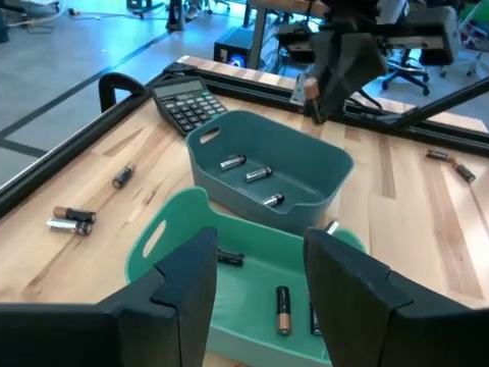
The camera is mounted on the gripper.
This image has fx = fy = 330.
1. Question for the scene: gripper goes 500 mm ahead in its facing direction — is the battery at pixel column 65, row 225 still beyond it?
a) No
b) Yes
a
2. In this picture, the battery at pixel column 65, row 225 is left of the gripper or right?
a) left
b) right
a
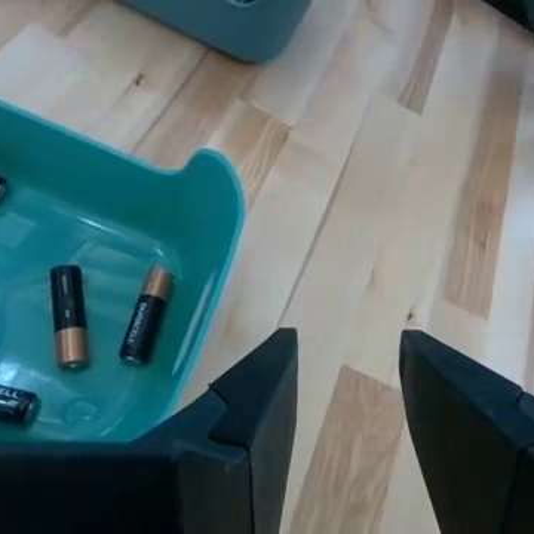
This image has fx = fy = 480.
3. Question for the scene: gripper goes 150 mm ahead in its facing direction — is the black copper-ended battery at pixel column 135, row 350 still beyond it?
a) No
b) Yes
a
4. In this picture, the black copper-ended battery at pixel column 135, row 350 is left of the gripper or right?
a) right
b) left
b
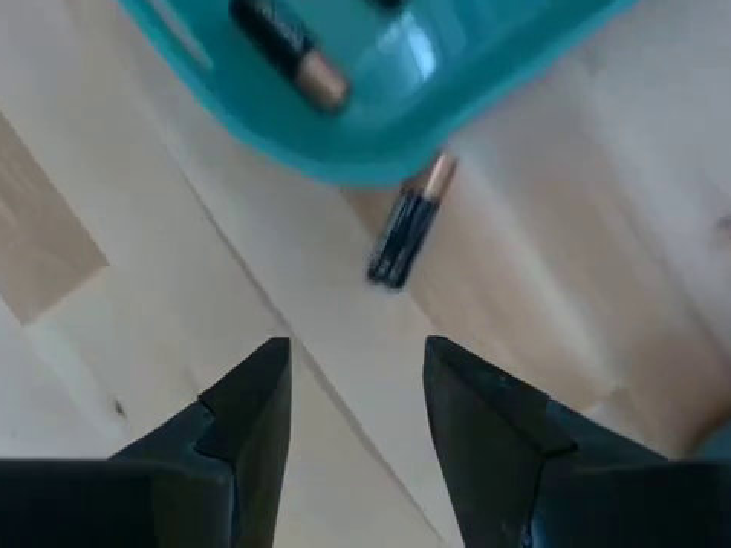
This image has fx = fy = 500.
5. Question for the scene: gripper goes 39 mm ahead in its facing direction — is the coppery-ended battery at pixel column 276, row 29 still beyond it?
a) Yes
b) No
a
6. In this picture, the coppery-ended battery at pixel column 276, row 29 is left of the gripper or right?
a) right
b) left
b
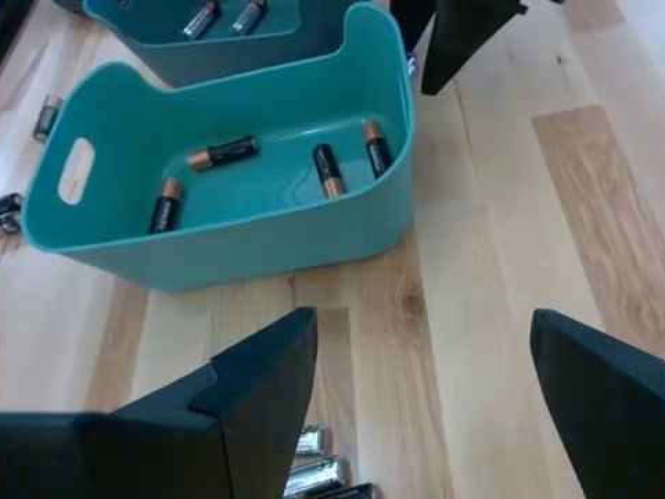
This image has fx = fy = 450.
7. Question for the scene: gripper goes 30 mm ahead in its facing direction — is the silvery battery at pixel column 317, row 477 still beyond it?
a) No
b) Yes
b
8. In this picture, the silvery battery at pixel column 317, row 477 is left of the gripper or right?
a) right
b) left
b
